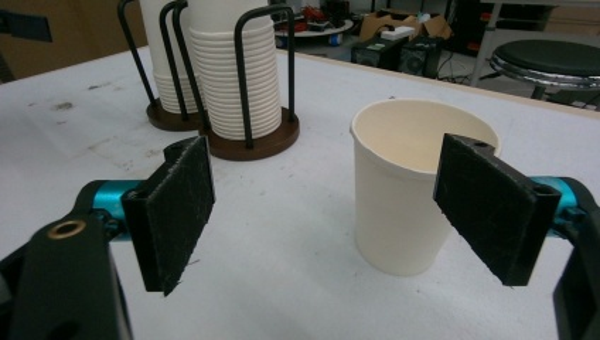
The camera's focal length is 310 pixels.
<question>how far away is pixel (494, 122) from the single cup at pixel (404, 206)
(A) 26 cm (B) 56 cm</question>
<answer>(A)</answer>
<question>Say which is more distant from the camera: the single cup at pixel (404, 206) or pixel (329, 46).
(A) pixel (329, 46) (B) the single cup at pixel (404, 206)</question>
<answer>(A)</answer>
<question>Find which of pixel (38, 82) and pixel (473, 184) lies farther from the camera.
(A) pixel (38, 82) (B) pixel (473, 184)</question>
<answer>(A)</answer>
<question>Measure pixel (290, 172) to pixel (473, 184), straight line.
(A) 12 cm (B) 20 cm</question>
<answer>(B)</answer>
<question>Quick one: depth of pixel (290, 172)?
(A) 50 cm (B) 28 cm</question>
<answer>(B)</answer>
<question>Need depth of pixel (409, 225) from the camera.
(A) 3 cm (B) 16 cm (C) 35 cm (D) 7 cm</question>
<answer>(B)</answer>
